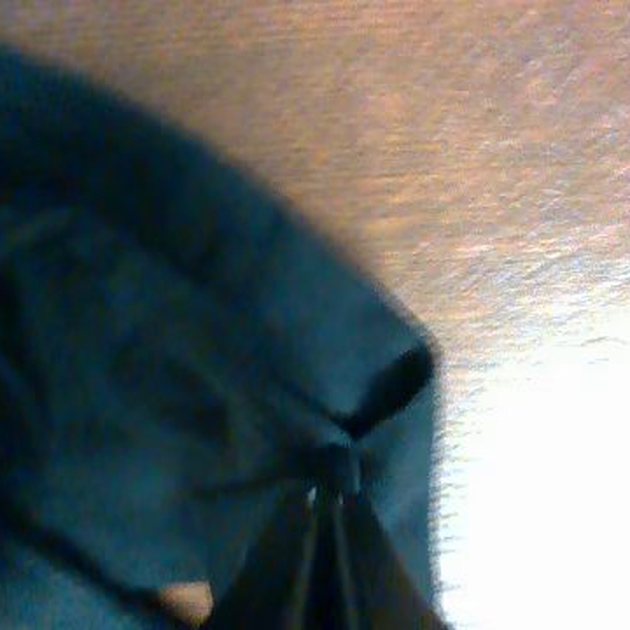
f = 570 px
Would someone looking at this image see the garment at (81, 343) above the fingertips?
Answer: Yes.
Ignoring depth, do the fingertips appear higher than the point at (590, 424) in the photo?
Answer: No.
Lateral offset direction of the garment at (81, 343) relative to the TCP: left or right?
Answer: The garment at (81, 343)? left.
